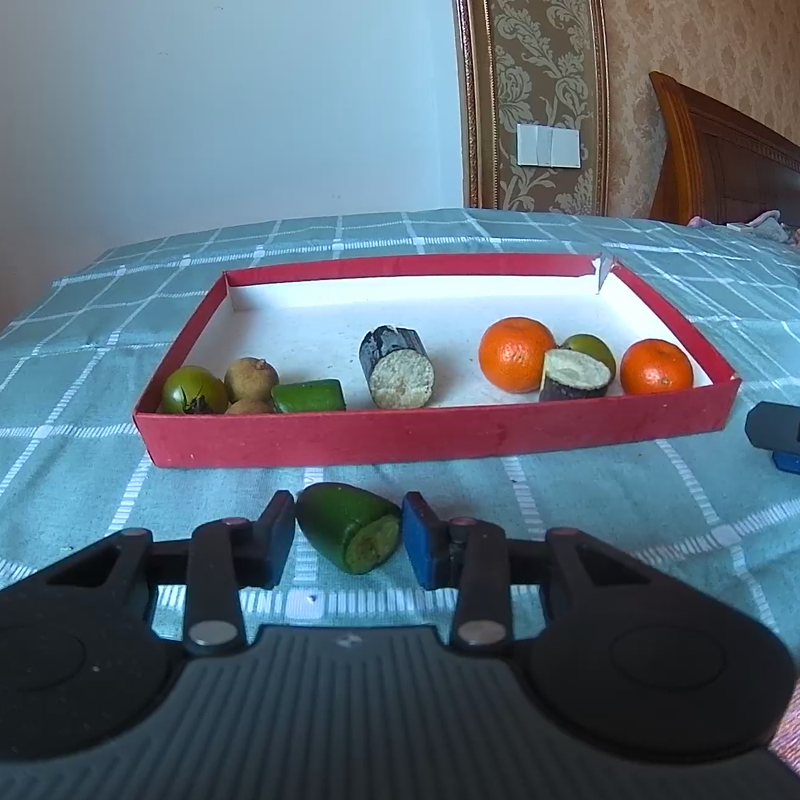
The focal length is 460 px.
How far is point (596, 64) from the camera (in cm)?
72.7
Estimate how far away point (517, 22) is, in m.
0.653
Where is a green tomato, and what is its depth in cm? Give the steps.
Position in the image: (192, 389)
Opposite edges: (162, 390), (226, 390)
Size in pixels = 226 - 162 = 64 px
Physical size ≈ 3.2 cm
Distance = focal length * physical size / size in pixels = 460 * 3.2 / 64 = 23.0 cm
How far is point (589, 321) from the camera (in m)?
0.310
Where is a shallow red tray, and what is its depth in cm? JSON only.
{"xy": [423, 434], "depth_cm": 19.2}
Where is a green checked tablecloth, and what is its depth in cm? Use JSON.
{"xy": [23, 399], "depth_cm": 28.1}
